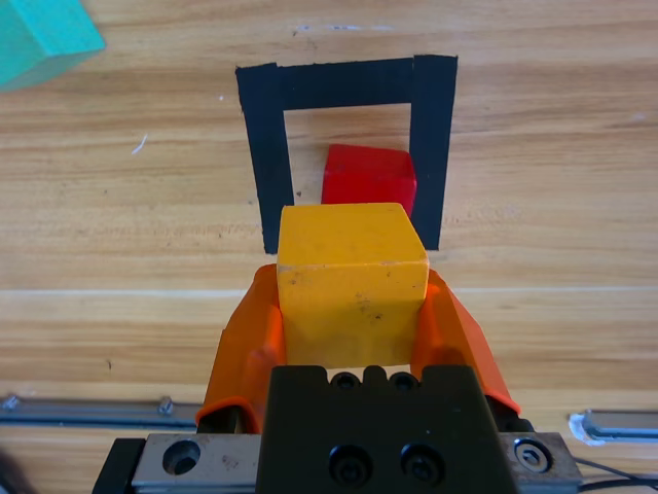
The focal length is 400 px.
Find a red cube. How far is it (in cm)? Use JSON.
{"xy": [369, 178], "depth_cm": 17.1}
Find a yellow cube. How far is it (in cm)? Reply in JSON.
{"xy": [352, 281], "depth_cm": 11.9}
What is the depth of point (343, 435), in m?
0.070
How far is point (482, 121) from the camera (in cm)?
19.4
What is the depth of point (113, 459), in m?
0.079
